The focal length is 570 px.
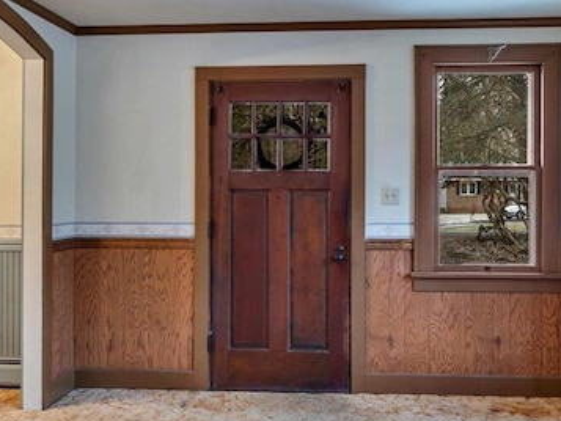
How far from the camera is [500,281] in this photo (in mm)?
3643

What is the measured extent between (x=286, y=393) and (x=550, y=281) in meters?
1.89

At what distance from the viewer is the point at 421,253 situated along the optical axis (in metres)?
3.70

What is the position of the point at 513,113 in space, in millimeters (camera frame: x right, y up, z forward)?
(1561, 648, 3694)

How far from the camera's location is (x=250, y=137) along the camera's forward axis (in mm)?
3877

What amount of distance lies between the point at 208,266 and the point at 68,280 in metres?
0.95

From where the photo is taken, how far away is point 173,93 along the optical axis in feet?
12.8

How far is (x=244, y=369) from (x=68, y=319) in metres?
1.25

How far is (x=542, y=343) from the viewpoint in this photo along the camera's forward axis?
3.64m

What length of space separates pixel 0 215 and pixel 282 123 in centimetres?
206

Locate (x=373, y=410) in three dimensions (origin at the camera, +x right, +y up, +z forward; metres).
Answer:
(0.57, -1.23, 3.47)

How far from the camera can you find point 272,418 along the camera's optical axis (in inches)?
134

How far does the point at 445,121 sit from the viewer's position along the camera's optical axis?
3.73 metres

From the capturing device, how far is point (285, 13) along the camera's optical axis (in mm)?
3601

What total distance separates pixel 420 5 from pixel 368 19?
0.39 m

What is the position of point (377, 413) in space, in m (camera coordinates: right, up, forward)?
(0.59, -1.23, 3.42)

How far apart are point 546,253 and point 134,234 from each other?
109 inches

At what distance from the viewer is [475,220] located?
12.3ft
